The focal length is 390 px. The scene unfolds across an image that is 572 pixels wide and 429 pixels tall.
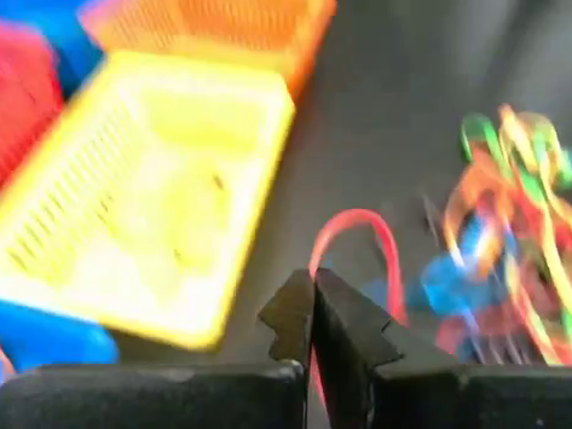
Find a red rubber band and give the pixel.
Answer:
(354, 216)

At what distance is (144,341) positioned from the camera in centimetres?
20.4

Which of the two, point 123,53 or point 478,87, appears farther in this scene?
point 478,87

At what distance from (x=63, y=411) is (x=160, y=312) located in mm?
184

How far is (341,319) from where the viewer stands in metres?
0.074

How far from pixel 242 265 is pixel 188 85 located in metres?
0.115

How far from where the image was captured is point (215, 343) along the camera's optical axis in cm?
20.5

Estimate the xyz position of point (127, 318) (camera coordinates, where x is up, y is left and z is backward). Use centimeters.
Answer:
(-4.1, 6.3, -15.3)

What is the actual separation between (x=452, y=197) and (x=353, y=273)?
3.44 inches

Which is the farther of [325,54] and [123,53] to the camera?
[325,54]

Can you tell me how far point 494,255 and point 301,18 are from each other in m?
0.230

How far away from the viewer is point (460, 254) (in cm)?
22.9

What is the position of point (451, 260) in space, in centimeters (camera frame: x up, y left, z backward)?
(-2.7, -9.6, -22.9)

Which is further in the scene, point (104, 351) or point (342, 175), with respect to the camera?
point (342, 175)

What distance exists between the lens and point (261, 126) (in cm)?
24.9

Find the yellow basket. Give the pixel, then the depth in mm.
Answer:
(140, 189), 254 mm

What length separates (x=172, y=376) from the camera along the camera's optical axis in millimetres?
34

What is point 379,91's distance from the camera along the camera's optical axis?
315 millimetres

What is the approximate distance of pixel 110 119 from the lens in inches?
9.32
